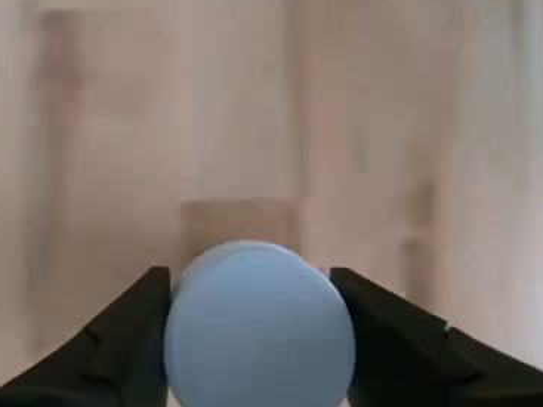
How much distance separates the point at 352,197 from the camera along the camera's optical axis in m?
0.17

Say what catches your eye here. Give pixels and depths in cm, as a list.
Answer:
- pill bottle [258,342]: 8.2 cm

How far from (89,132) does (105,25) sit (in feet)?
0.11

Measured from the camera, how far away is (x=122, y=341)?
69 millimetres

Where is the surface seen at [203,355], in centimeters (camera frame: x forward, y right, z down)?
(8.0, -1.1, 2.5)

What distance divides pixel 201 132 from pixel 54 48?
0.176 feet

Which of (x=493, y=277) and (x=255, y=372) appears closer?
(x=255, y=372)

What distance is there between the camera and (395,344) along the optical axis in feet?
0.25

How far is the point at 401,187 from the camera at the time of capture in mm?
169

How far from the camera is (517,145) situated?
0.587ft

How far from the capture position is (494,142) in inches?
6.97

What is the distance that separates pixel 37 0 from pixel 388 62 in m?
0.12

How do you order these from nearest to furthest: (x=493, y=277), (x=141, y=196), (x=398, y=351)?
(x=398, y=351) → (x=141, y=196) → (x=493, y=277)

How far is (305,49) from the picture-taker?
16.3 centimetres

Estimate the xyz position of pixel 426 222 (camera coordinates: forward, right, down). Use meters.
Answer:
(0.171, 0.052, 0.007)

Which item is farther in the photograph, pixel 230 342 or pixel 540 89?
pixel 540 89

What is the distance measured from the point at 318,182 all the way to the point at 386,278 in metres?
0.04

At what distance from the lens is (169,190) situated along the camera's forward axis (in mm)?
152
